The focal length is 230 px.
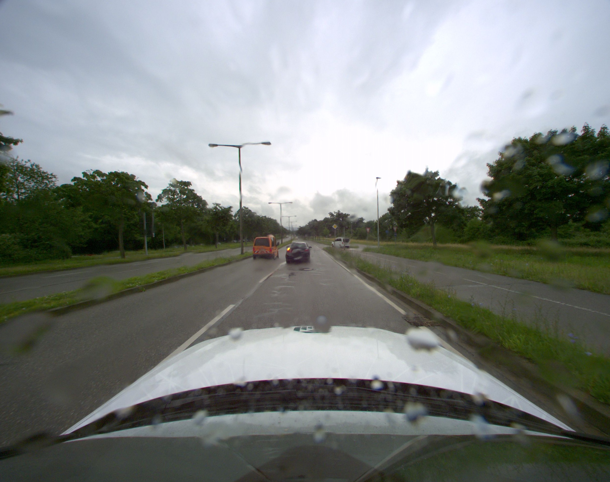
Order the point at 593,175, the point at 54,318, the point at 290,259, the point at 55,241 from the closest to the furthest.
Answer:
the point at 54,318, the point at 290,259, the point at 593,175, the point at 55,241

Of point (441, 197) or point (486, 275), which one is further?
point (441, 197)

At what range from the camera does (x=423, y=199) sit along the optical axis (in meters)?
34.5

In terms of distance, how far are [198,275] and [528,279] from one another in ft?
39.1

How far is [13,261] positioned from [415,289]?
2999 cm

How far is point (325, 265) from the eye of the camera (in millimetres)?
14025

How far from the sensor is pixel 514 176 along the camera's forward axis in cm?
2211

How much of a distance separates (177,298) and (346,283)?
521cm

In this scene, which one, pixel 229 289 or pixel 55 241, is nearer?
pixel 229 289

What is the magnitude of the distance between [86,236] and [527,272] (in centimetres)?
5218

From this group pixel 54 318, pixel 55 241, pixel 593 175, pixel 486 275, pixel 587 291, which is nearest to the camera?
pixel 54 318

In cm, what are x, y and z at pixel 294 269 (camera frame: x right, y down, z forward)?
(-78, 155, 1210)

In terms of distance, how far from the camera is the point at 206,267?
11.7 meters

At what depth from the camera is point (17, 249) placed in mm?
19213

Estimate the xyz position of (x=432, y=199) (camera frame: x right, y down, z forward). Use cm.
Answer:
(1881, -609, 3482)

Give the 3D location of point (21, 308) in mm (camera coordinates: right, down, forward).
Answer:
(-5721, 1351, 4539)

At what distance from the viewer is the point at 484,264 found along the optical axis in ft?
31.1

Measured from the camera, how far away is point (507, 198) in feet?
73.1

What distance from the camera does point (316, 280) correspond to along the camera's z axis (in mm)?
8620

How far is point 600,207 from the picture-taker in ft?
64.2

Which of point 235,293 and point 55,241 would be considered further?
point 55,241

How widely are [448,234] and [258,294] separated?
67899 millimetres

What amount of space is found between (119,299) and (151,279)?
183 cm
